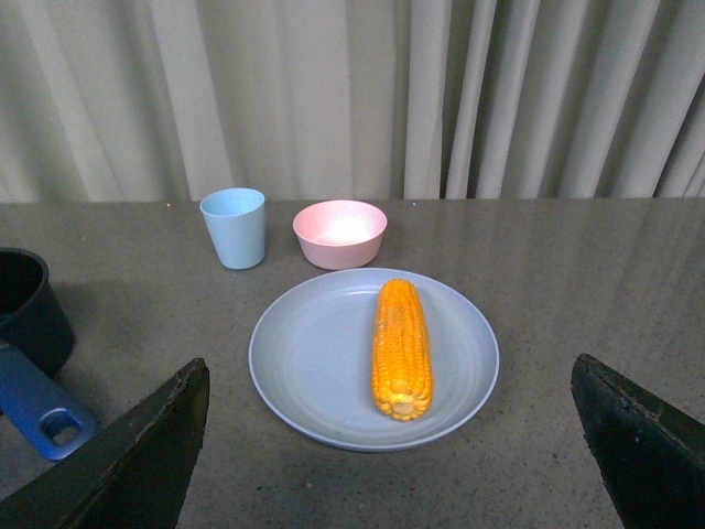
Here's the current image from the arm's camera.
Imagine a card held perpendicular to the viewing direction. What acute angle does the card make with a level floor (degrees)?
57

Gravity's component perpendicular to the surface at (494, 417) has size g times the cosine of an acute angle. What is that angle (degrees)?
0

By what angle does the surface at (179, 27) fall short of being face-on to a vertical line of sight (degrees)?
90

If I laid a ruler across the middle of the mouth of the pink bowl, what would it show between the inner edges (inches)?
4.2

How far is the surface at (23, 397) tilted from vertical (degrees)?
88

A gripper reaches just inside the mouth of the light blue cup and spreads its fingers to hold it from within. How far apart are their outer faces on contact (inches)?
2.7

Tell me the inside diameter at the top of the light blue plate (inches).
8.2

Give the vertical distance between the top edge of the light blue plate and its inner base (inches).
1.0

